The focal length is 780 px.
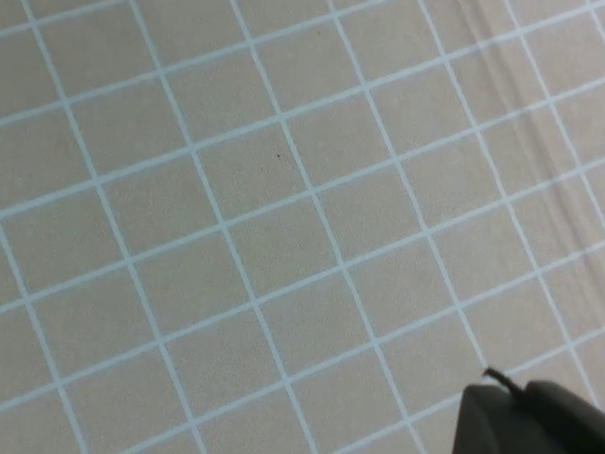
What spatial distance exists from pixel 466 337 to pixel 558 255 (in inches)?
2.69

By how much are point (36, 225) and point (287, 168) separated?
0.122 metres

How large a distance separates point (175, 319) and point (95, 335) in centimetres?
3.7

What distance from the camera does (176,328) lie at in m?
0.351

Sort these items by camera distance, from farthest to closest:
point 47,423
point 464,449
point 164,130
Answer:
point 164,130 > point 47,423 > point 464,449

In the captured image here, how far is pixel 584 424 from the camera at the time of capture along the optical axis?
0.341 ft

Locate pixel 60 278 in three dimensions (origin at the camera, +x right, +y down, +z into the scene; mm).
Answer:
(-107, 23, 338)

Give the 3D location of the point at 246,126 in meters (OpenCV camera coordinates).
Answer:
(-0.027, -0.049, 0.378)

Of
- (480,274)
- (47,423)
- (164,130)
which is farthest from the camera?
(480,274)

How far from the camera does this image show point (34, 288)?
33.4cm

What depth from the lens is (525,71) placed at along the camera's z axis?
1.420 feet

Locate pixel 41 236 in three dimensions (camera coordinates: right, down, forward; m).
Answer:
(-0.116, 0.004, 0.339)

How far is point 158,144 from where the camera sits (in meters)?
0.363

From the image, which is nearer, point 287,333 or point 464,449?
point 464,449

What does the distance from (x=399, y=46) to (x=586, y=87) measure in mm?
107

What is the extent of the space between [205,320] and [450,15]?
0.207 metres

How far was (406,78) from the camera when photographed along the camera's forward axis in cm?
41.0

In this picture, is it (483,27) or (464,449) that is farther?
(483,27)

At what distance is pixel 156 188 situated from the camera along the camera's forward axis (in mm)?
359

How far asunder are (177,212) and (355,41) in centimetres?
12.9

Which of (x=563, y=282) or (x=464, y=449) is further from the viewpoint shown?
(x=563, y=282)

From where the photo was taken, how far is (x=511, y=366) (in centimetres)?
40.0

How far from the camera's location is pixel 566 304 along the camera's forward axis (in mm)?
416
